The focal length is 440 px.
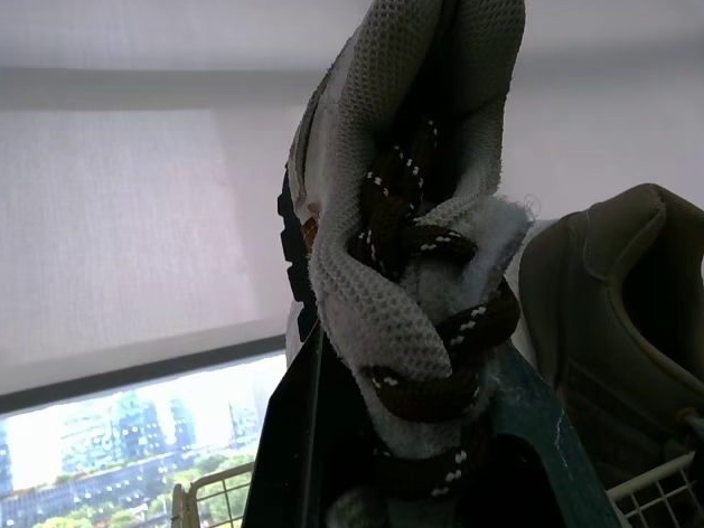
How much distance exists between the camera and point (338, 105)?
73mm

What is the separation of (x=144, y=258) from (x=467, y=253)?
2.736 ft

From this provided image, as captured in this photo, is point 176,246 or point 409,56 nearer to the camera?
point 409,56

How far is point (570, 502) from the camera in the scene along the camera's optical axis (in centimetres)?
5.5

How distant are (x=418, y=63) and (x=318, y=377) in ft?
0.166

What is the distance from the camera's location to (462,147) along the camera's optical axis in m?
0.076

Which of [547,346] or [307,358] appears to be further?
[547,346]

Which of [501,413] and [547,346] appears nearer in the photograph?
[501,413]

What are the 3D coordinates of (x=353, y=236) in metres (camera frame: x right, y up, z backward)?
(0.000, 0.004, -0.068)

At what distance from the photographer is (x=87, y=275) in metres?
0.755

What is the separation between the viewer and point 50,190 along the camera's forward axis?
2.537 ft

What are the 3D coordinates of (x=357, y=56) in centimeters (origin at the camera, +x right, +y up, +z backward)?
(0.1, 3.2, -6.8)

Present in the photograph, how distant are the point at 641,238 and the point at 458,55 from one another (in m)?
0.152

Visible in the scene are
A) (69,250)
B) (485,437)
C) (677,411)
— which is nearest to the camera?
(485,437)

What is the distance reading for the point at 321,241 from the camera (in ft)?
0.217

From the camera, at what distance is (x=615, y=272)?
18.4cm

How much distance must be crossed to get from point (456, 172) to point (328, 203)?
2.3cm

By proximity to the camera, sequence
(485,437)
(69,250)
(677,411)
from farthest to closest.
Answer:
(69,250) → (677,411) → (485,437)

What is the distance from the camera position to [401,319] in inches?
2.28

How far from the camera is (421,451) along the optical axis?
6.0 cm

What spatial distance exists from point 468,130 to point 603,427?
166 millimetres

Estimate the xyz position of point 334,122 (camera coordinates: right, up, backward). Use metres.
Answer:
(-0.003, 0.024, -0.074)
